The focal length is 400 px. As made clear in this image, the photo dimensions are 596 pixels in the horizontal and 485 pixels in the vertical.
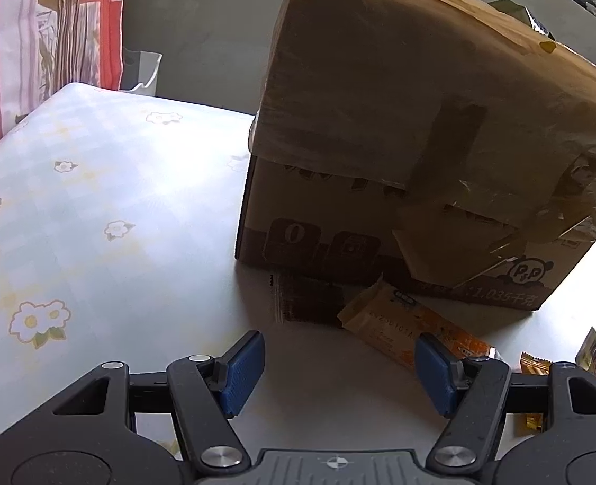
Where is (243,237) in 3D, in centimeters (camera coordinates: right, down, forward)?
(-3.9, -0.4, 28.1)

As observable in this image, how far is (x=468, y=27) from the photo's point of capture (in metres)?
0.17

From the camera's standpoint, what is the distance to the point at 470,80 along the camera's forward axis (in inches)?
7.45

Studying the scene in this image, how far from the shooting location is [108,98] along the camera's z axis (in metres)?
0.46

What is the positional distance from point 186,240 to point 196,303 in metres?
0.06

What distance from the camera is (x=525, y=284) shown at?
1.009 ft

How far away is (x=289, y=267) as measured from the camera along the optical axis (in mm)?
297

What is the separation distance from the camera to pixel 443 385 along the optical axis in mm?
99

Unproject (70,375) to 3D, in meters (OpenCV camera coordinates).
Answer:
(-0.139, 0.078, 0.201)

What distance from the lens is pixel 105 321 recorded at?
0.23 meters

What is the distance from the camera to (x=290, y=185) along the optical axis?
0.25 metres

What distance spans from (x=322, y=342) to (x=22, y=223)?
26.1 centimetres

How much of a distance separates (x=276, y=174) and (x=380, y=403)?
16.0cm

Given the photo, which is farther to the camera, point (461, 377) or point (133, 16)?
point (133, 16)

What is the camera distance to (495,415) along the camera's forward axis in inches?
2.55

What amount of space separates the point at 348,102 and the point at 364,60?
0.03 metres

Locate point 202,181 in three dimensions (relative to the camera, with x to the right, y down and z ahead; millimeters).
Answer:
(-91, -57, 367)

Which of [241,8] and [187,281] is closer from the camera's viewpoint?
[187,281]

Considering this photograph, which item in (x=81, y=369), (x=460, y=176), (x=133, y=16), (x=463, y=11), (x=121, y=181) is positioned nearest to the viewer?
(x=463, y=11)

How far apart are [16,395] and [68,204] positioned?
6.88 inches

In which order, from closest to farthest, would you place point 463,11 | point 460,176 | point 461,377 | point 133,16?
point 461,377
point 463,11
point 460,176
point 133,16

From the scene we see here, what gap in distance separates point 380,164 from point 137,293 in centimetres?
18.3

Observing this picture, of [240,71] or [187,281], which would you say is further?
[240,71]
